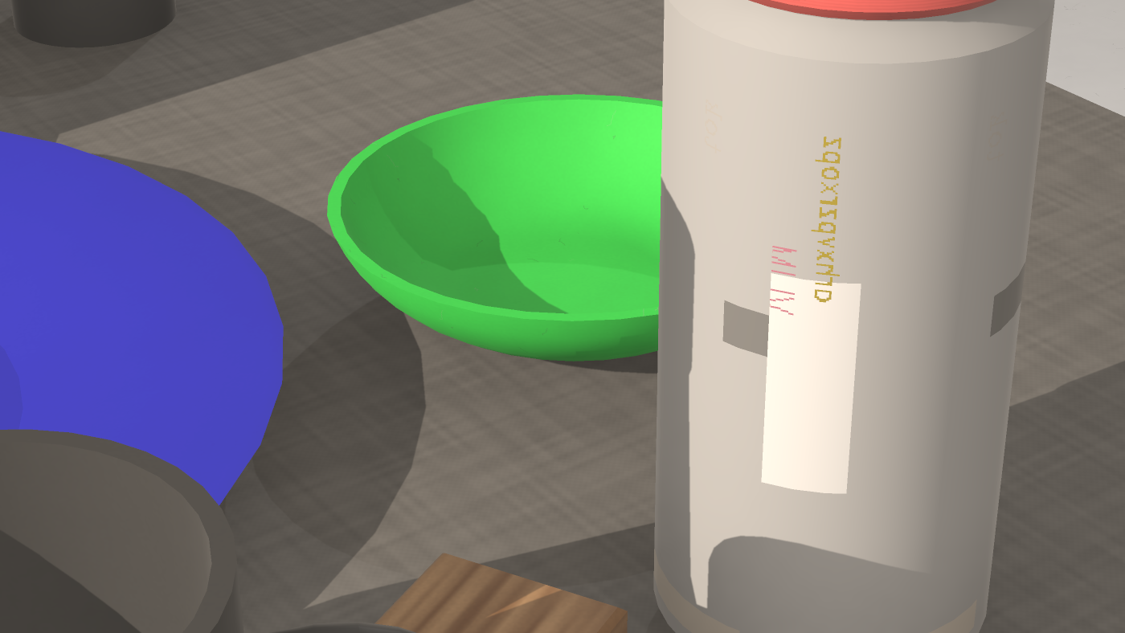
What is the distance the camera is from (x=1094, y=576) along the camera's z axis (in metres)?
0.421

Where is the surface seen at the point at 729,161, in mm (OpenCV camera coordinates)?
(26, -24, 341)

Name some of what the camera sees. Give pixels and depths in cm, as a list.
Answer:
- bowl (515, 224): 53.7 cm

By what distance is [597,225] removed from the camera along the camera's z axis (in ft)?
1.763

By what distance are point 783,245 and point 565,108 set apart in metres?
0.213

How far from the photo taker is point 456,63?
2.076 ft

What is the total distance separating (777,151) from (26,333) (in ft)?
0.718

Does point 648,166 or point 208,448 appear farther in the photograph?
point 648,166

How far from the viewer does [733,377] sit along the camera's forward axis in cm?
35.9

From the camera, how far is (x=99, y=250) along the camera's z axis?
1.672 feet

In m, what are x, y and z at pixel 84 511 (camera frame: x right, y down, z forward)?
(-0.063, 0.026, 0.292)

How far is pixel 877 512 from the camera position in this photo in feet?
1.194

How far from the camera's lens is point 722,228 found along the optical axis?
13.69 inches

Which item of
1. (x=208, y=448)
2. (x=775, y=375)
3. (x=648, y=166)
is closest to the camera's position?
(x=775, y=375)

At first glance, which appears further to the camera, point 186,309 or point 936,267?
point 186,309

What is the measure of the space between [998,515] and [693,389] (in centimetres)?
9.9

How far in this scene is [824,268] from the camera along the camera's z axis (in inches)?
13.45

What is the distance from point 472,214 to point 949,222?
0.696 feet
